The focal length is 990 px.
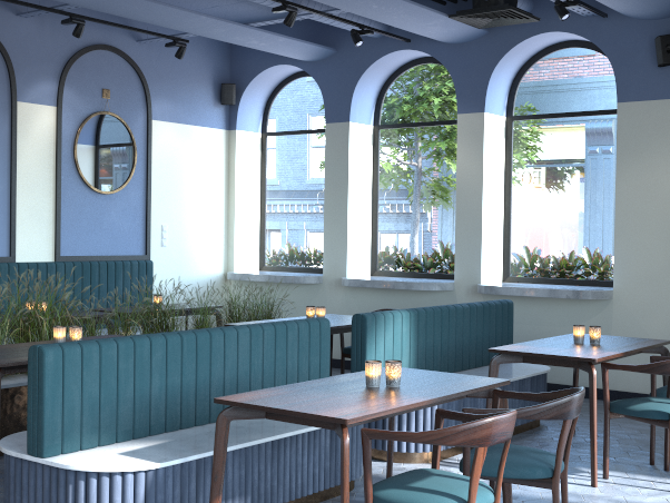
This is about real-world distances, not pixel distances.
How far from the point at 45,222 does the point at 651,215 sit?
5.63 meters

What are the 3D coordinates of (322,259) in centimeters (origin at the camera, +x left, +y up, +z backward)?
(15, -10, -1154)

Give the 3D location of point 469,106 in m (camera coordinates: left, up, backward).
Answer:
(-1.32, 1.44, -9.89)

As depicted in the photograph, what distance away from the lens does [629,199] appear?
9.00 meters

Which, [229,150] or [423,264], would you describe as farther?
[229,150]

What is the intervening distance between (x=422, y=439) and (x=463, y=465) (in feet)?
2.38

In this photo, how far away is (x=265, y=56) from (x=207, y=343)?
6.79 metres

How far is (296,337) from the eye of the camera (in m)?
5.80

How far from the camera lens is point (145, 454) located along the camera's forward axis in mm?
4444

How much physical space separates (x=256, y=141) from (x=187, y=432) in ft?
24.1

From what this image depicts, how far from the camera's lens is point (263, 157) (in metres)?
12.0

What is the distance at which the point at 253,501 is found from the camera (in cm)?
486

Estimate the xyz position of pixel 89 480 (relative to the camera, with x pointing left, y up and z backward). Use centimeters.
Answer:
(106, -99, -421)

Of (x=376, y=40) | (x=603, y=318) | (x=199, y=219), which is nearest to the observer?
(x=603, y=318)

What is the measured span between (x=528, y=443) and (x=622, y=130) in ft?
10.9

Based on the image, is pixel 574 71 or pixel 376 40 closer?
pixel 574 71

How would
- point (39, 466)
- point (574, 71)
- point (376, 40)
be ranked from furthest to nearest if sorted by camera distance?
point (376, 40)
point (574, 71)
point (39, 466)

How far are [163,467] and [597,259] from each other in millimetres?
6330

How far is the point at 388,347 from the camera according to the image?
21.8 ft

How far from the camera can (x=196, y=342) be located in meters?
5.10

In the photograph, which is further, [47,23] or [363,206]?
[363,206]

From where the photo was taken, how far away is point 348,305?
35.2 ft

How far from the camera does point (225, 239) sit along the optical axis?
38.3ft
